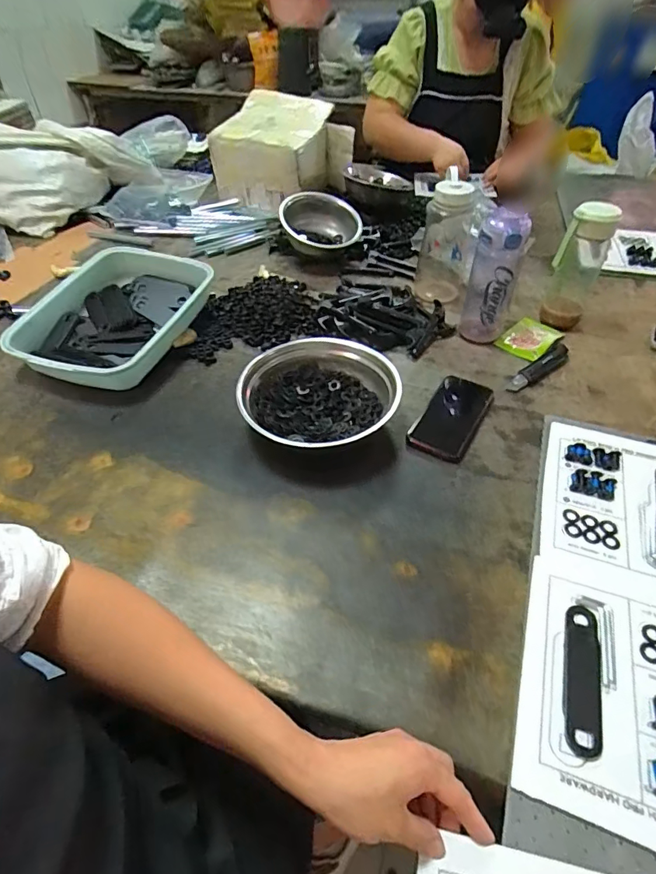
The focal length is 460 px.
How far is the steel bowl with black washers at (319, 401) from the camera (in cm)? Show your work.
Edge pixels: (235, 394), (402, 394)
True size ≈ 23.6 cm
Size in pixels = 402 - 235 = 167 px
Depth = focal length · true size / size in pixels = 460 · 23.6 / 167 = 65.0 cm
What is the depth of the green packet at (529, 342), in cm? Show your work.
Edge pixels: (494, 345), (563, 336)
True size ≈ 12.2 cm
Size in pixels = √((563 - 494)² + (345 - 336)²) = 70 px
Depth = focal length · true size / size in pixels = 460 · 12.2 / 70 = 80.2 cm
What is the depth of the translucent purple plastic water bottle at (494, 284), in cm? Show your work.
Edge pixels: (511, 209), (473, 343)
True size ≈ 22.9 cm
Size in pixels = √((511 - 473)² + (343 - 209)²) = 139 px
Depth = focal length · true size / size in pixels = 460 · 22.9 / 139 = 75.8 cm
